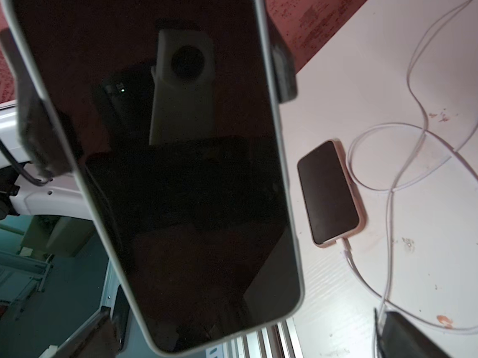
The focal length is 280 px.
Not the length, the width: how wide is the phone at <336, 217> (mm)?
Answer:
75 millimeters
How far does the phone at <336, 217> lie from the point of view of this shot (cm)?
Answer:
37.1 centimeters
